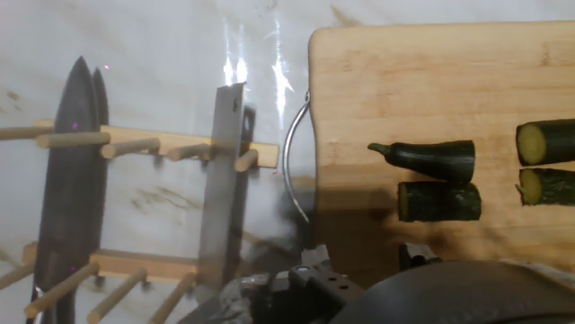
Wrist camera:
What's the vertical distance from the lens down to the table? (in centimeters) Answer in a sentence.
It's 37.2 cm up.
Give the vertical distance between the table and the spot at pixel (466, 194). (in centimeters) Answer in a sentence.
Its height is 4.7 cm.
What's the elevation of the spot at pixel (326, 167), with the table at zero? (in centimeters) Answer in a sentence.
Its height is 1.7 cm.
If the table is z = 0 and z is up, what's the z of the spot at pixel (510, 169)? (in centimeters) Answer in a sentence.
Its height is 1.8 cm.
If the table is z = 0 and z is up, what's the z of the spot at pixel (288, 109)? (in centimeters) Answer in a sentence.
Its height is 0.0 cm.
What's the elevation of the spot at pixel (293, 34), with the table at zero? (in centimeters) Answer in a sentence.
Its height is 0.0 cm.
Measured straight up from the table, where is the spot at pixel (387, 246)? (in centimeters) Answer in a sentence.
It's 1.8 cm up.
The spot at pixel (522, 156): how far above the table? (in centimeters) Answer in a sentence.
Its height is 2.3 cm.
